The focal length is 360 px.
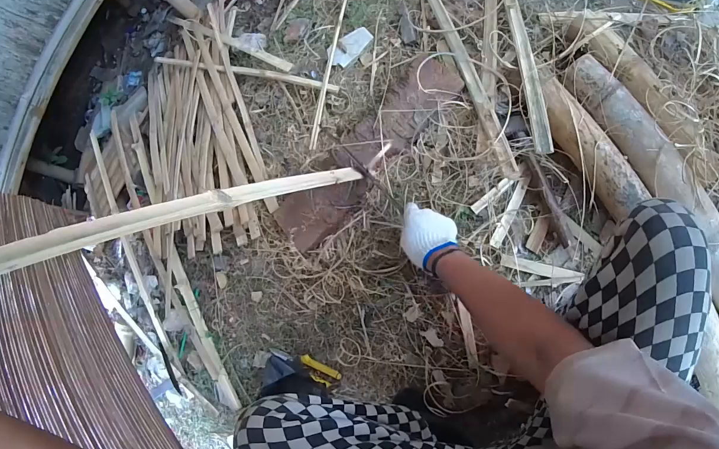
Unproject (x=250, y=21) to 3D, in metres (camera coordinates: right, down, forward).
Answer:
(-0.379, -0.723, 1.098)

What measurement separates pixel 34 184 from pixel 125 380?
1043 mm

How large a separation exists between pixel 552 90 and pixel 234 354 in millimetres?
920

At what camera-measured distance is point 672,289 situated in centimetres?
22.4

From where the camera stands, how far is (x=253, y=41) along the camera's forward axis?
932mm

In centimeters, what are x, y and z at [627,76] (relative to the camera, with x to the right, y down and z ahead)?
(51.9, -29.3, 51.9)

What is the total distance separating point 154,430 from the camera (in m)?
0.686

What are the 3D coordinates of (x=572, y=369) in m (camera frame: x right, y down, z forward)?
(0.184, 0.122, 0.255)

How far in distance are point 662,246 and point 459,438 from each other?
0.572m

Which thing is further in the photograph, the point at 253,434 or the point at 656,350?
the point at 253,434

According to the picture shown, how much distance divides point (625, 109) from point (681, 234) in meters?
0.405

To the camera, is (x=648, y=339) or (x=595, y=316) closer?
(x=648, y=339)

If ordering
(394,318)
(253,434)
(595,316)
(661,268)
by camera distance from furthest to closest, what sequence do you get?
(394,318) → (253,434) → (595,316) → (661,268)

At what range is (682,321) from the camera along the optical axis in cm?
21.9

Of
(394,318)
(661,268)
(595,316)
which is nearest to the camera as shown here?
(661,268)

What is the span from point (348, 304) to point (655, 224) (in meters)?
0.596

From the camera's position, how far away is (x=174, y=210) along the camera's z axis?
363 mm

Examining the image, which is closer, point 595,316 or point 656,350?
point 656,350

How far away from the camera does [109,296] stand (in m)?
0.987

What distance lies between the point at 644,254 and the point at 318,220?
61.5cm

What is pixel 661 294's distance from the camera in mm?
232

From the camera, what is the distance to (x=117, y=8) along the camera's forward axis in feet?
5.959

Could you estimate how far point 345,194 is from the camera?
750mm
